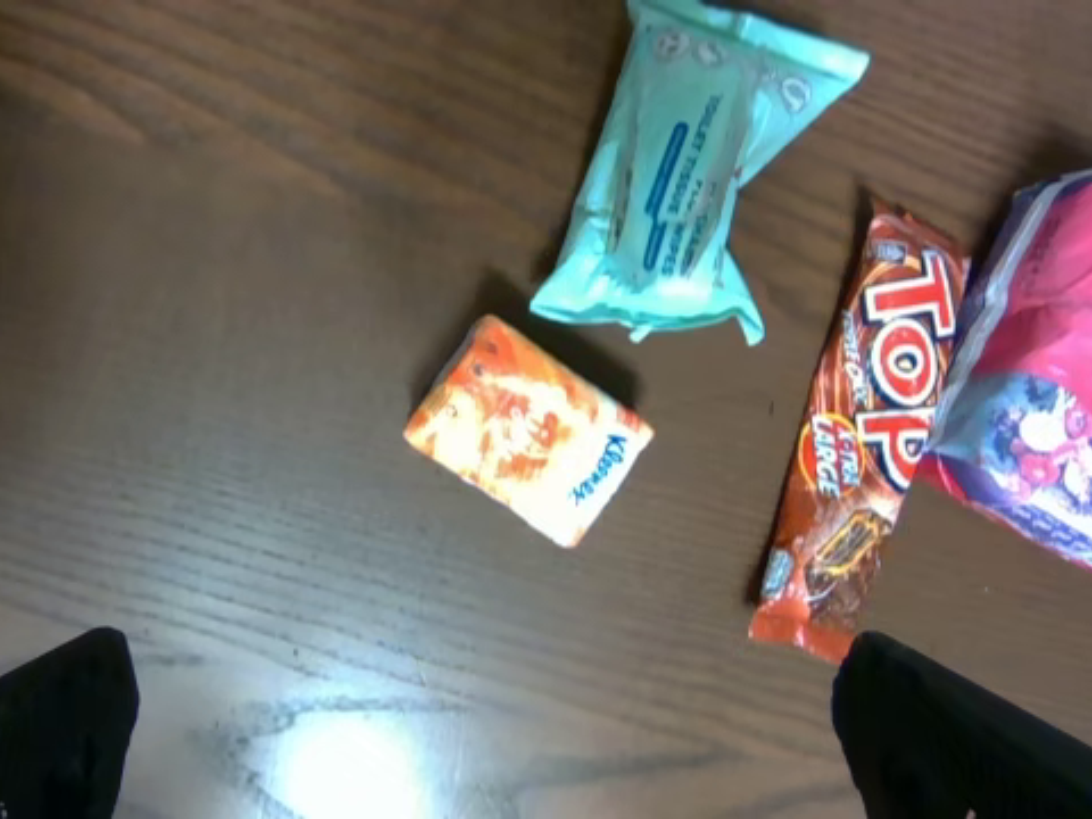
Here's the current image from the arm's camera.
Find the true width of the small orange box.
2.0 inches
Please compute the straight-line distance between the teal wipes pack seen at (692, 169) and the small orange box seen at (528, 428).
4.0 inches
How long would the TOP chocolate bar be if I held it up to a ruler?
6.9 inches
longest dimension the small orange box
2.9 inches
Which object has the greater depth, the teal wipes pack or the TOP chocolate bar?
The TOP chocolate bar
